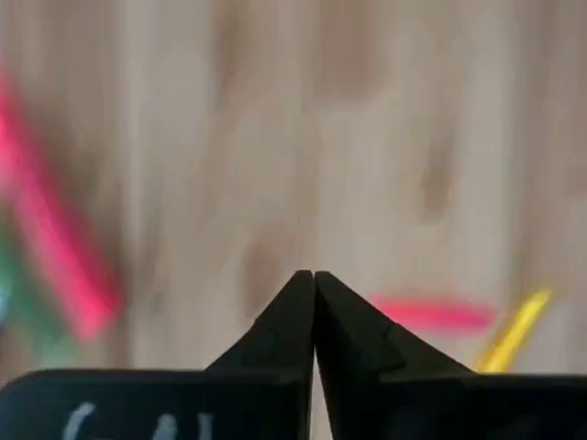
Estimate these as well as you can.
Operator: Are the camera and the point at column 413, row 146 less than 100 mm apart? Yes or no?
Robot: no
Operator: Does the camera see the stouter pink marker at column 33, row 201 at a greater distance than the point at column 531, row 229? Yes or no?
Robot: no
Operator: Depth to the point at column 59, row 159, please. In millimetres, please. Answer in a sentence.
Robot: In this image, the depth of the point at column 59, row 159 is roughly 178 mm.
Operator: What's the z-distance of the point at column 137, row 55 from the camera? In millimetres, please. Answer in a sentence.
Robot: From where the picture was taken, the point at column 137, row 55 is about 181 mm away.
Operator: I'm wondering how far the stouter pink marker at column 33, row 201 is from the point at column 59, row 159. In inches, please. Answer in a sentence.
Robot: The distance separating the point at column 59, row 159 and the stouter pink marker at column 33, row 201 is roughly 0.9 in.
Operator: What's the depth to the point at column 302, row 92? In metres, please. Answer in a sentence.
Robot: The z-distance from the camera to the point at column 302, row 92 is 0.199 m.
